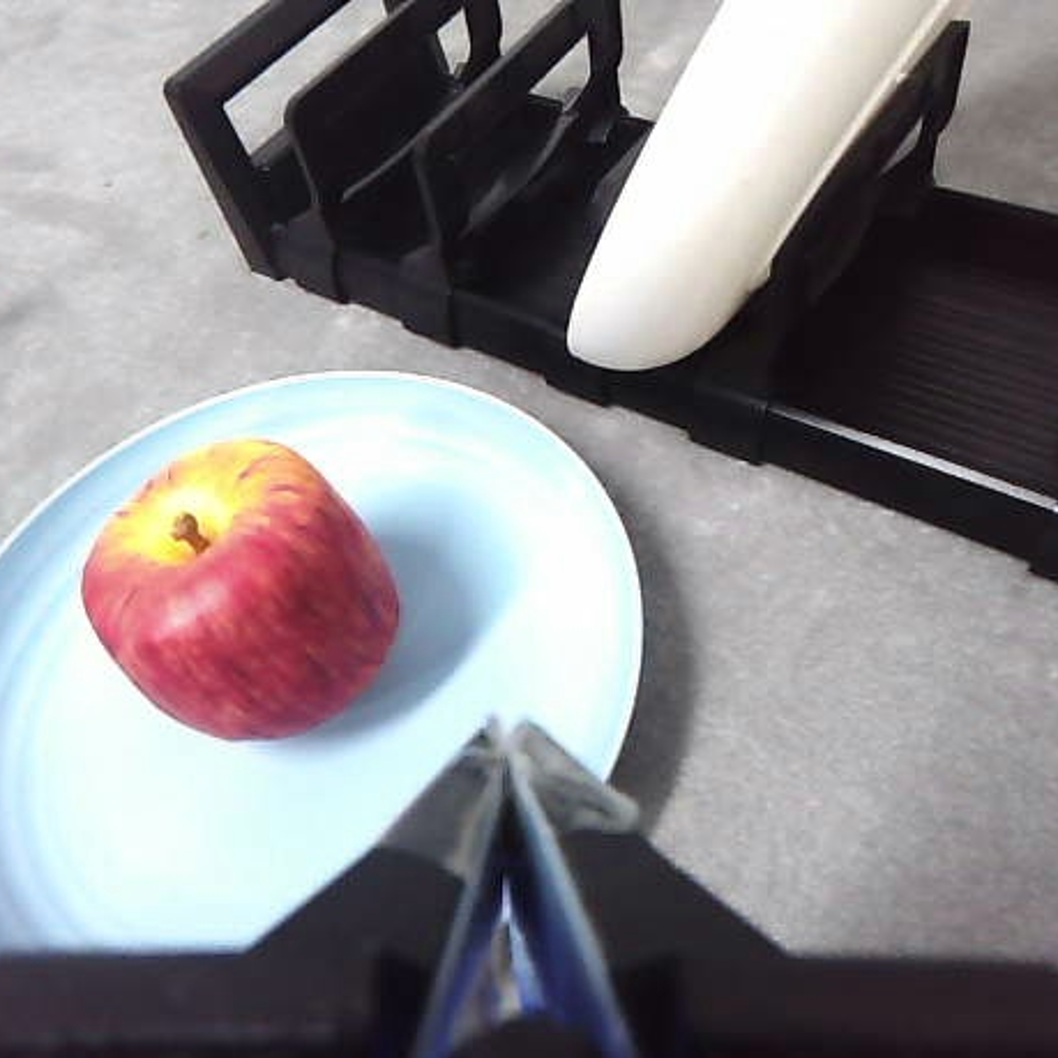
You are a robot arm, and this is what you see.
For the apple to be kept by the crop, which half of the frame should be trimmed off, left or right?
Right

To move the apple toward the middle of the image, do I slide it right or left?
Right

